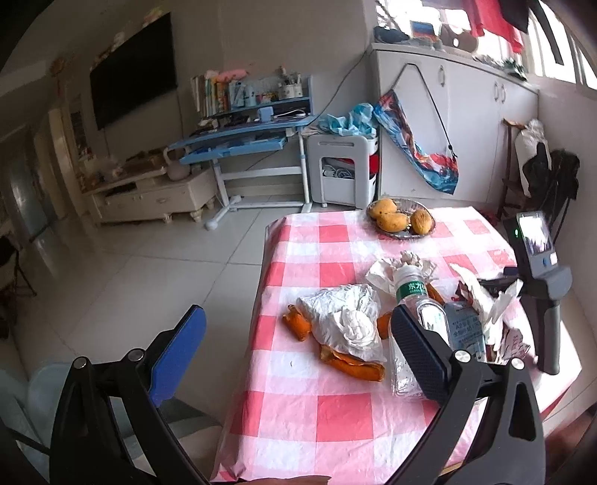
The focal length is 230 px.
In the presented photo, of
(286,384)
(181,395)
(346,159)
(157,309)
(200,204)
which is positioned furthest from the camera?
(200,204)

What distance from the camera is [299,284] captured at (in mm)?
348

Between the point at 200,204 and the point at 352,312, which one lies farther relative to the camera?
the point at 200,204

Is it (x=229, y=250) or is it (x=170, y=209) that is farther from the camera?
(x=170, y=209)

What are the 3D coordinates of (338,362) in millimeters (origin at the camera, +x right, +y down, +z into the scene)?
(46, 130, 223)

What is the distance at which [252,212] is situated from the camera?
152.0cm

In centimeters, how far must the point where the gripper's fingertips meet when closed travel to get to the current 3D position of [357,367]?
14.4

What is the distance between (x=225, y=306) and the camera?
874mm

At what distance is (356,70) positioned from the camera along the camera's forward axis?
1074 mm

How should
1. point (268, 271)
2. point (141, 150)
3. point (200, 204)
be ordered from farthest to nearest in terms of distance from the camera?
point (141, 150), point (200, 204), point (268, 271)

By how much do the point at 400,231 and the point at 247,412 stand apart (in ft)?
1.290

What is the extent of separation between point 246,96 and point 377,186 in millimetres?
1001

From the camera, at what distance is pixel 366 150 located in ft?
3.526

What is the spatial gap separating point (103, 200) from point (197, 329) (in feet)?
7.744

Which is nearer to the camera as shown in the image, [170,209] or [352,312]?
[352,312]

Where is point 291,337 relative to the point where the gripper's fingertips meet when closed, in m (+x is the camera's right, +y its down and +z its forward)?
(-0.007, 0.085, 0.141)

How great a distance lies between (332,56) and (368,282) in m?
1.391

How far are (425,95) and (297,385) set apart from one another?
1339 millimetres

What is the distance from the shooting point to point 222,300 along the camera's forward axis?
0.904m

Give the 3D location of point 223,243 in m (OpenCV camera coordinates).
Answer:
(-0.412, 0.008, 1.249)

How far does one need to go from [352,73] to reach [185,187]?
1.267m

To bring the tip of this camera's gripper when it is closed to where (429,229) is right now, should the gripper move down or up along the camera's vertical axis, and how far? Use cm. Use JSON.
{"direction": "up", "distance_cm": 6.0}

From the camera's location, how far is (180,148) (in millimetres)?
1199

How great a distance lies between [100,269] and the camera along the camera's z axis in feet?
3.873

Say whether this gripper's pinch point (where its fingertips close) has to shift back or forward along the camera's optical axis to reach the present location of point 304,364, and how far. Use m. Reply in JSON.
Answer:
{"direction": "forward", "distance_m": 0.109}

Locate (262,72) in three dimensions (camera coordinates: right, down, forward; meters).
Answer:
(-0.222, -1.089, 1.175)

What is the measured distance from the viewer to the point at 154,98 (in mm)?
1321
